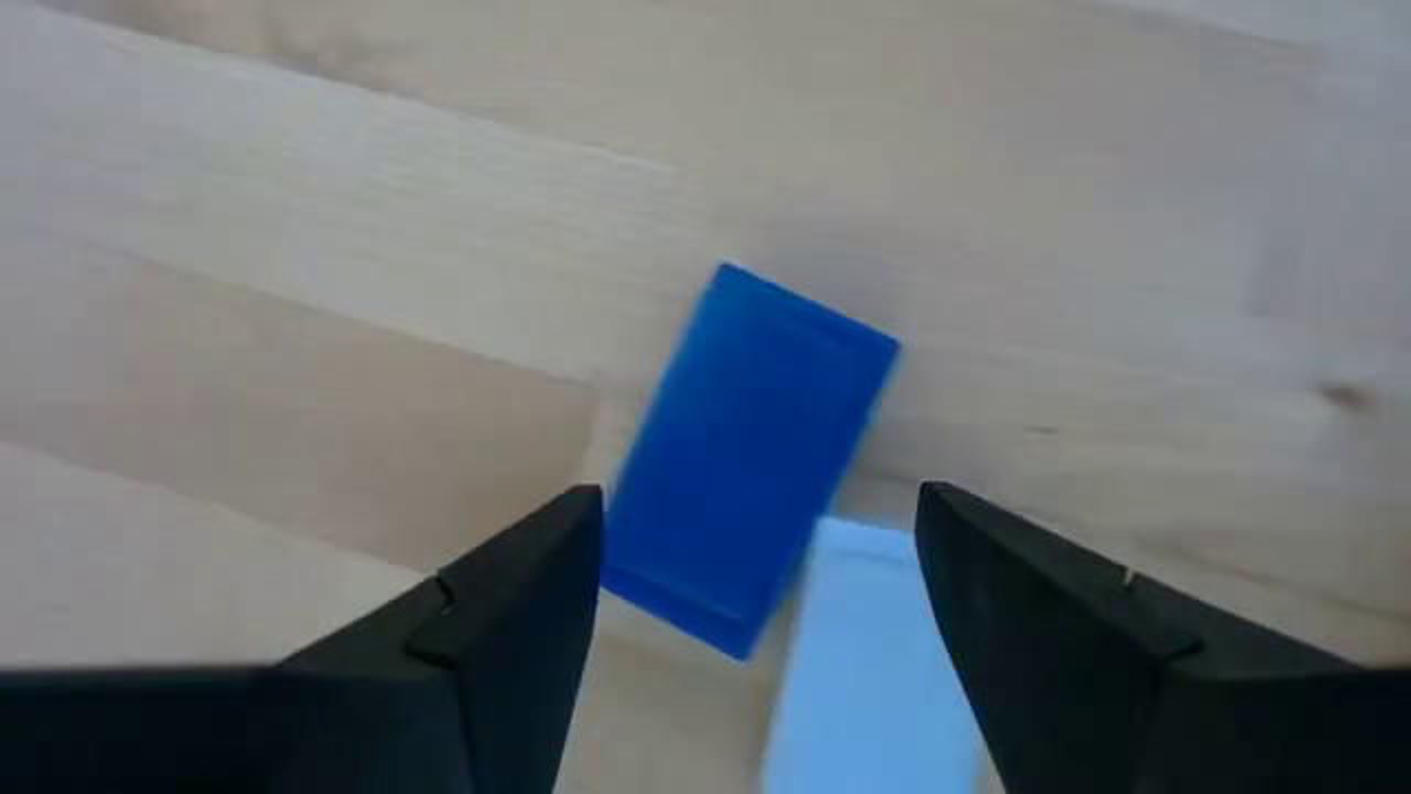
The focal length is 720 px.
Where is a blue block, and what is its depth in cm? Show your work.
Position in the image: (777, 373)
Edge pixels: (660, 616), (813, 302)
Apparent size = sqrt((813 - 660)^2 + (616 - 302)^2) = 349 px
Real size ≈ 6.0 cm
Depth = focal length * real size / apparent size = 720 * 6.0 / 349 = 12.4 cm
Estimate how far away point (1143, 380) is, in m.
0.130
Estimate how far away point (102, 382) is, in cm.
15.5
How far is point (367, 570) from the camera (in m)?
0.149
